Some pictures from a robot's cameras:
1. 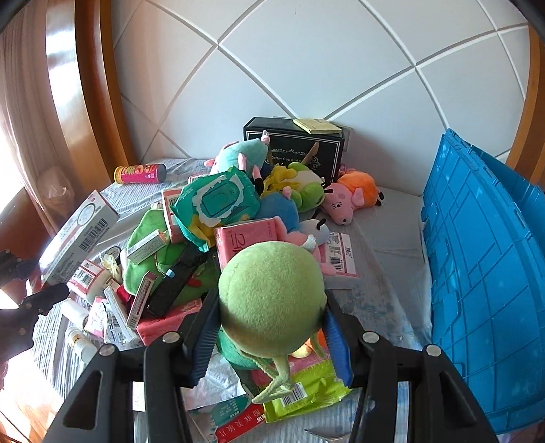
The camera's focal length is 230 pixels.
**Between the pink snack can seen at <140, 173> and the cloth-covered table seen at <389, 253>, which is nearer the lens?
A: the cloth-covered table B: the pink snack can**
A

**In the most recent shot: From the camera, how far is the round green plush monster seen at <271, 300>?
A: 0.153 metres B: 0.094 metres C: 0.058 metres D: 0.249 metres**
B

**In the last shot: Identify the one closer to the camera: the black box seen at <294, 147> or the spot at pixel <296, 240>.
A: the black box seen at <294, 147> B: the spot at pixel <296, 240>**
B

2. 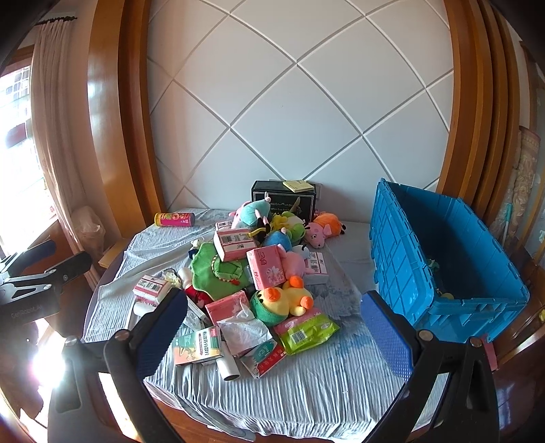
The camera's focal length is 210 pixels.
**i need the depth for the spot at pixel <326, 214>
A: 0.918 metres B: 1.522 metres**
A

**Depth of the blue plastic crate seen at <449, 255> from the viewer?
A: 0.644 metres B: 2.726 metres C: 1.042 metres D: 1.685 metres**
A

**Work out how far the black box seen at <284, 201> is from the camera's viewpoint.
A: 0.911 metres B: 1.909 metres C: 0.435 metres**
A

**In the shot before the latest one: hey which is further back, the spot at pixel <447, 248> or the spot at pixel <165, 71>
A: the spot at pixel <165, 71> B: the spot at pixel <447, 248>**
A

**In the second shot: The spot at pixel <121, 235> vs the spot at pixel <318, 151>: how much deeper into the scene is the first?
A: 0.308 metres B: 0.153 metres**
A

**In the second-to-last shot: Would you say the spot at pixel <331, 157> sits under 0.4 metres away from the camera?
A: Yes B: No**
B

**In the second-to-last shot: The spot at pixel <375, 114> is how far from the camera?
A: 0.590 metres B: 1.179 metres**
A

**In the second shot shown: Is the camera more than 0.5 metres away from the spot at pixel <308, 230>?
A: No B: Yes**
B

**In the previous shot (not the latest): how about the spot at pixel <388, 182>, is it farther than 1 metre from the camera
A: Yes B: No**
B

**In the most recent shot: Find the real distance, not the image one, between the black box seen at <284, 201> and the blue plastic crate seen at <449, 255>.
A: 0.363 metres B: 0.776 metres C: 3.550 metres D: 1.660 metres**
B

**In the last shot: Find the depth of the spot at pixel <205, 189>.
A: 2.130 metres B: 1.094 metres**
B

